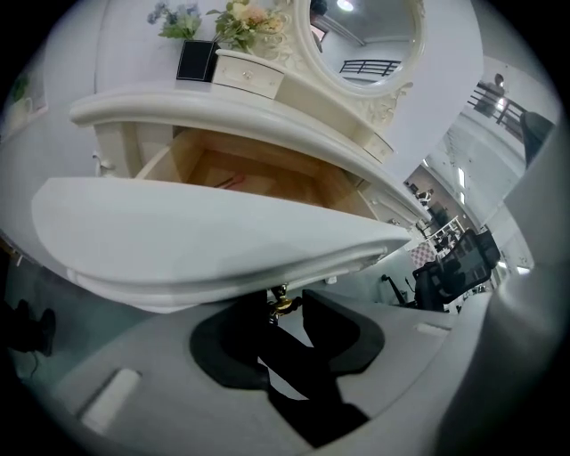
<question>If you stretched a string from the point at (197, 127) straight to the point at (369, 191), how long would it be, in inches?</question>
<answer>Approx. 12.3 in.</answer>
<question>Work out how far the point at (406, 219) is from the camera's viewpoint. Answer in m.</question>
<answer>Approx. 0.364 m.</answer>
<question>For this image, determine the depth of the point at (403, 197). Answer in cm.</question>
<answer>Approx. 26.5 cm.</answer>
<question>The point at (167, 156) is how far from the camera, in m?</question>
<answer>Approx. 0.113 m.</answer>
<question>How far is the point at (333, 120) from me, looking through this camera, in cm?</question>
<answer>Approx. 43.5 cm.</answer>
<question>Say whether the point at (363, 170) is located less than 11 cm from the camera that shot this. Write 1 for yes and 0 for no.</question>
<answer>0</answer>
